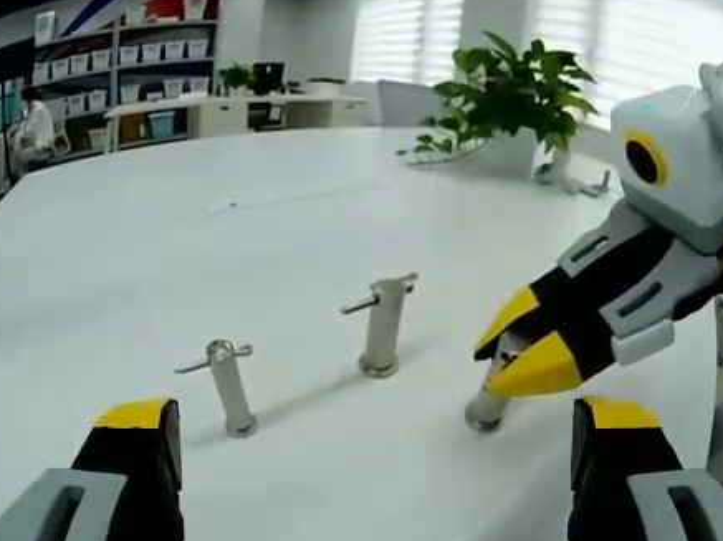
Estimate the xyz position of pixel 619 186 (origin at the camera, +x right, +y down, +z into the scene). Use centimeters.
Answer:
(92.3, -28.9, 98.1)

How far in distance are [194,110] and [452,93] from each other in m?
2.649

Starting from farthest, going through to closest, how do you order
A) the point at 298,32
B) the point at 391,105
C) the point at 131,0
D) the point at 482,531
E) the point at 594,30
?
the point at 298,32 > the point at 131,0 > the point at 594,30 > the point at 391,105 > the point at 482,531

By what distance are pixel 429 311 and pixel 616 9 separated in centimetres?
266.2

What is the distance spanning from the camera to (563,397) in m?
0.210

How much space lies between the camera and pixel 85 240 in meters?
0.340

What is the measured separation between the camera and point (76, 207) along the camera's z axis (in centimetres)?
42.4

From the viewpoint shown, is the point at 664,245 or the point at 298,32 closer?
the point at 664,245

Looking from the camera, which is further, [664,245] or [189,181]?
[189,181]

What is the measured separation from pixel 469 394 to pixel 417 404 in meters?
0.036

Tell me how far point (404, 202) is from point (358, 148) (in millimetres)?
414

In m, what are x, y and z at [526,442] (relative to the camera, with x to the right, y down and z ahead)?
(0.100, 0.107, 0.179)

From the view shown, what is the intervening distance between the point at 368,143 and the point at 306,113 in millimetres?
2596

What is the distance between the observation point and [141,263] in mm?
311

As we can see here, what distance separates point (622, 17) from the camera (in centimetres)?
137.1

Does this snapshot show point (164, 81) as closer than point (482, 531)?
No

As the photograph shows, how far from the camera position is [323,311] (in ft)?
0.924

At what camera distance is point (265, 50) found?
428.1 cm

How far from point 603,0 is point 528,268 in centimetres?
256.8

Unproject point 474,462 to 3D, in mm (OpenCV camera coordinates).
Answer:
(62, 109, 170)

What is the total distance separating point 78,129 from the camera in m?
3.170

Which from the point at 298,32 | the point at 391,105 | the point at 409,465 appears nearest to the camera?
the point at 409,465

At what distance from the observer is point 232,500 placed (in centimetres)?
13.9
